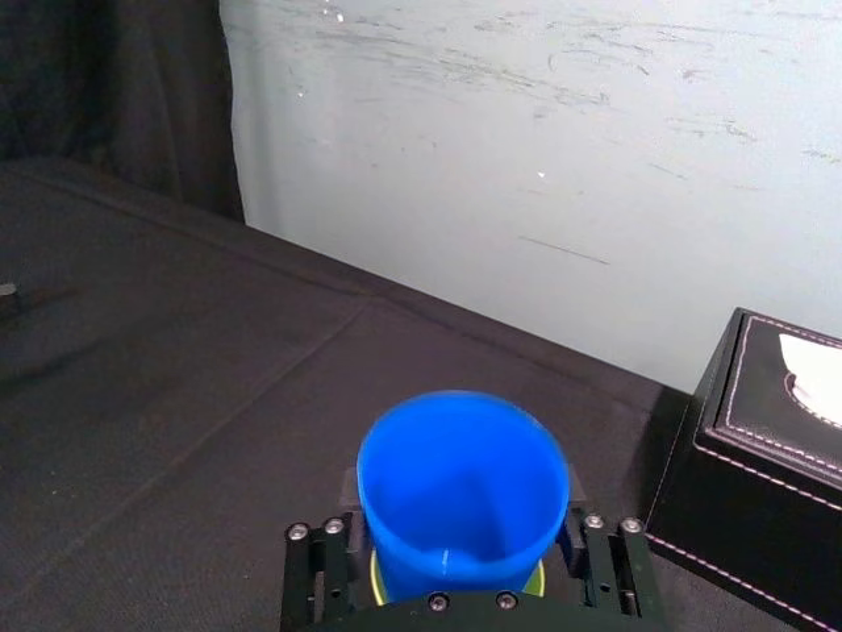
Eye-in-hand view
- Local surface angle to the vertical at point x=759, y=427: 90 degrees
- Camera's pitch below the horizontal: 35 degrees
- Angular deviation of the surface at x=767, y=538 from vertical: 1 degree
